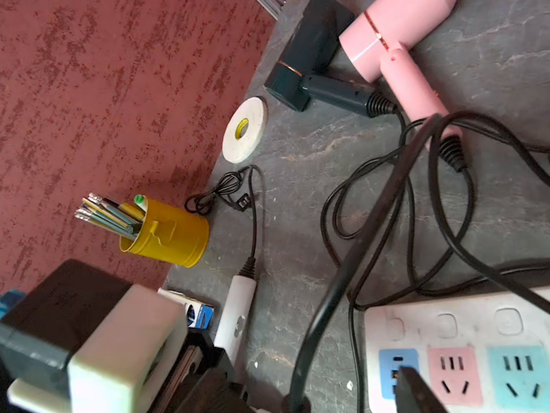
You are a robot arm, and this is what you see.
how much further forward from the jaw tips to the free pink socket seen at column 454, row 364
9 cm from the fingertips.
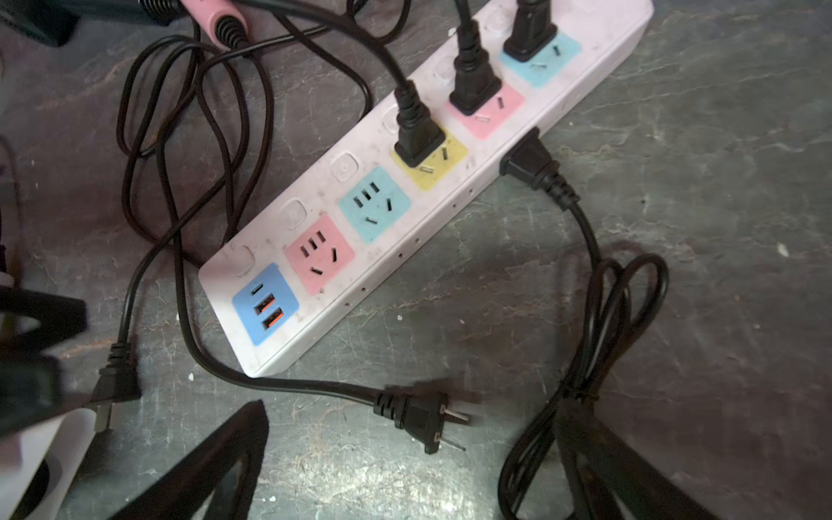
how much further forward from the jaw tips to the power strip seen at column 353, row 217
10 cm from the fingertips.
